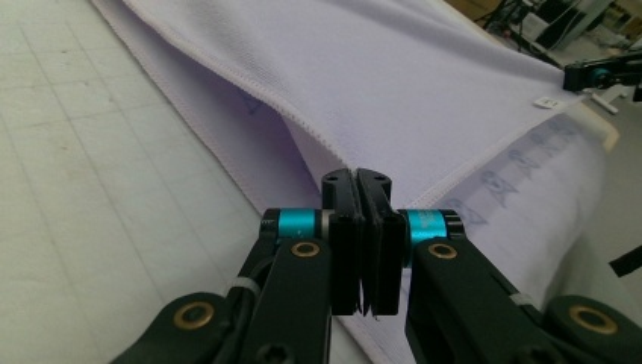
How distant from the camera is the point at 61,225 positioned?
0.366 feet

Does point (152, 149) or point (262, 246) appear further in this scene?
point (152, 149)

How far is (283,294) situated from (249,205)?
0.089 meters

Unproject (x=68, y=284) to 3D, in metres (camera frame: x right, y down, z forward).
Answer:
(-0.079, 0.032, 0.102)

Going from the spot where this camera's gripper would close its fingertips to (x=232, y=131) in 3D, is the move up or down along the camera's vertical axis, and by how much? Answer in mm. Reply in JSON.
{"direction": "up", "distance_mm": 33}

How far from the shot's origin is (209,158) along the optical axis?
0.152 metres

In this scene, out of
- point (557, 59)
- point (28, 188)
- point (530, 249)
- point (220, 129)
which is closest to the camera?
point (28, 188)

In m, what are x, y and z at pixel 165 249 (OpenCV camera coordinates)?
(-0.056, 0.024, 0.119)

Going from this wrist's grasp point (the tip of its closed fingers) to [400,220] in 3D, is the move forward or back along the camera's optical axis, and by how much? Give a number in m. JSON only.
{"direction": "back", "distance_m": 0.035}

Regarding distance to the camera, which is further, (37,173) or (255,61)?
(255,61)

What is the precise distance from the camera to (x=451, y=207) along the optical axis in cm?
18.5

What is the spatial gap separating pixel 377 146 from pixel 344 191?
0.343 feet

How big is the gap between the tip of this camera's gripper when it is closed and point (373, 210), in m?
0.029

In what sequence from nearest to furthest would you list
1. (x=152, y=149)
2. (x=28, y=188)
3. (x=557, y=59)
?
(x=28, y=188), (x=152, y=149), (x=557, y=59)

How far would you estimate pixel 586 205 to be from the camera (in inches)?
9.59

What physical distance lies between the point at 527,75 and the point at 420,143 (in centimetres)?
21.4

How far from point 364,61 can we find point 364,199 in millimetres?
197

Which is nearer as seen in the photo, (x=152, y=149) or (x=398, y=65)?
(x=152, y=149)

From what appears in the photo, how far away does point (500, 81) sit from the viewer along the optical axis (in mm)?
322

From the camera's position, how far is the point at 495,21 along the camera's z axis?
2.512 m

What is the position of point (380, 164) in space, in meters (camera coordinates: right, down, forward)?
(0.033, -0.010, 0.183)

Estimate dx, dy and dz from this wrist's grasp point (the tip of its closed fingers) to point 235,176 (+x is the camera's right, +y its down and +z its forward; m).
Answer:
(-0.049, -0.010, 0.036)

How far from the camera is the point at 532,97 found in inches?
11.95

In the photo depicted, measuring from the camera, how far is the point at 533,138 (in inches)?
10.99

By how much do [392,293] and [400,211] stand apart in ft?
0.068

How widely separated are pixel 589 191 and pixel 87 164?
0.331 metres

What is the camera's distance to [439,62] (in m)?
0.308
